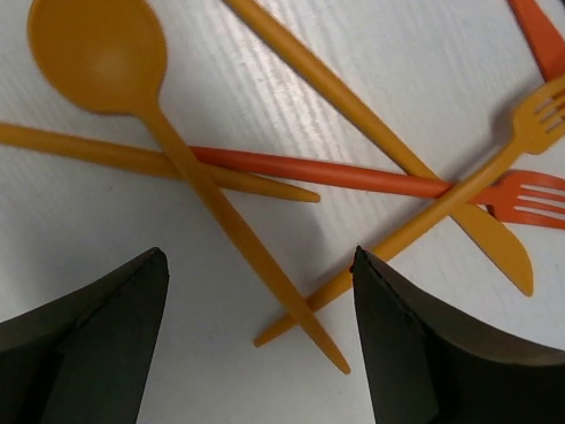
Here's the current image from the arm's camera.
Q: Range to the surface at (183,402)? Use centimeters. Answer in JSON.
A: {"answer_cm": 19.3}
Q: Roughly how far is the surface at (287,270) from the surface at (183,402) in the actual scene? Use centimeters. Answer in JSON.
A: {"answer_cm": 7.4}
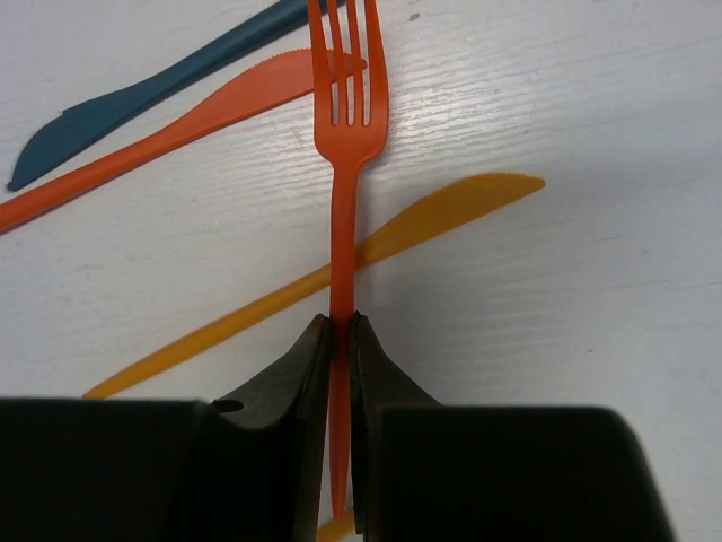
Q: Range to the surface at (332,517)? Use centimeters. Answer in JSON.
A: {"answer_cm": 17.8}
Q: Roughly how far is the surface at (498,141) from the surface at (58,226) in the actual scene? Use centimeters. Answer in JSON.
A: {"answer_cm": 16.2}
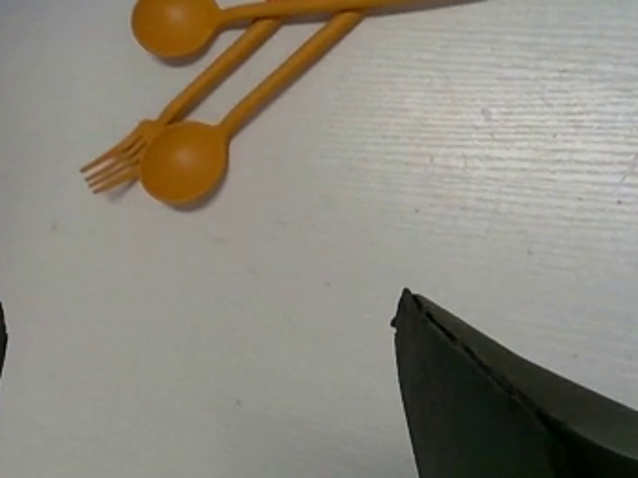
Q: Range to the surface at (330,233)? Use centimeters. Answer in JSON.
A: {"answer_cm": 33.5}
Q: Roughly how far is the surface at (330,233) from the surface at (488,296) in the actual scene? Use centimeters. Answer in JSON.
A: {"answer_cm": 7.4}
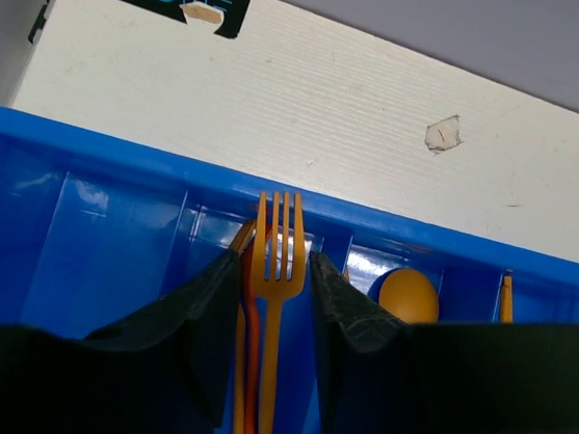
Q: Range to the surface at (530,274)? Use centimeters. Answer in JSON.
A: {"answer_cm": 19.1}
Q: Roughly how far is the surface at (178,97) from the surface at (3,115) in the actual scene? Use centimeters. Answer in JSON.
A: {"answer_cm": 11.0}
